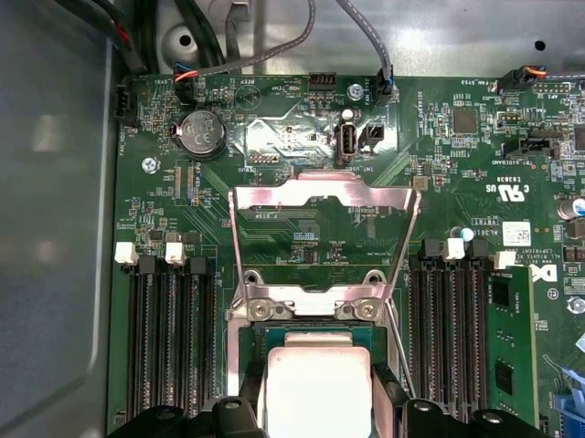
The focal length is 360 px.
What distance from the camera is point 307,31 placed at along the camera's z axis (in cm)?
16.3

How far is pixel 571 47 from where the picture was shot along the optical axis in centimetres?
18.8

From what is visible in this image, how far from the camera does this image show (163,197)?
0.165 m

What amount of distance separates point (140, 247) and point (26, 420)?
7.3cm

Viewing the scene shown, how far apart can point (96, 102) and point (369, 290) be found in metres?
0.141

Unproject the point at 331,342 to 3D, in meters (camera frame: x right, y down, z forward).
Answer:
(0.016, 0.049, 0.148)

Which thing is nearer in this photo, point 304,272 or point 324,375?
point 324,375

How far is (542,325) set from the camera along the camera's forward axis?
16.3 centimetres

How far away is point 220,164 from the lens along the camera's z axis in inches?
6.55

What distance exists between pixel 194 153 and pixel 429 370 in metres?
0.141

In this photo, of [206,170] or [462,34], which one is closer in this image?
[206,170]

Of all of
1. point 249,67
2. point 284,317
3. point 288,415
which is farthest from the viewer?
point 249,67

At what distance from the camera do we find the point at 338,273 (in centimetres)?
16.3

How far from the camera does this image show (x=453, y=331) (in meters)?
0.158

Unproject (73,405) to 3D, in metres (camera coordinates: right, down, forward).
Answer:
(-0.084, 0.070, 0.138)

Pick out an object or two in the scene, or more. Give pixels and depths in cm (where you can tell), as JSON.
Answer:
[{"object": "green board", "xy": [439, 151], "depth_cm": 16.8}, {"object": "cpu cover", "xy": [320, 193]}]

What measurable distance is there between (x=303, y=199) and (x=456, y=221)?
88mm

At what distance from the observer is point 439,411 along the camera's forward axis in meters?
0.098
